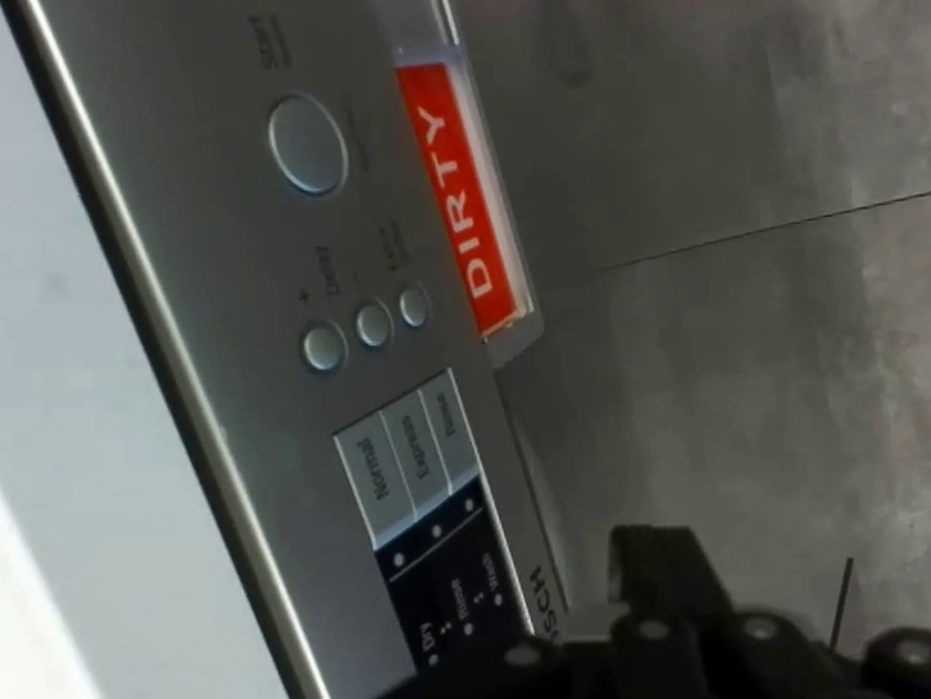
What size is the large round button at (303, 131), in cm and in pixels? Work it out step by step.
True size ≈ 2.2 cm
Endpoints: (291, 95), (325, 194)
Apparent size = √((325 − 291)² + (194 − 95)²) = 105 px
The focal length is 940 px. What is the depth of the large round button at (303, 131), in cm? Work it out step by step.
Distance from the camera = focal length × true size / apparent size = 940 × 2.2 / 105 = 19.7 cm
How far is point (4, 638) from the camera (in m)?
0.160
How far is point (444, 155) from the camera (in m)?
0.267
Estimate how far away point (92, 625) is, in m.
0.161
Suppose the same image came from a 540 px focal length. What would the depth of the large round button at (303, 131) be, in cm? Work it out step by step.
Distance from the camera = focal length × true size / apparent size = 540 × 2.2 / 105 = 11.3 cm
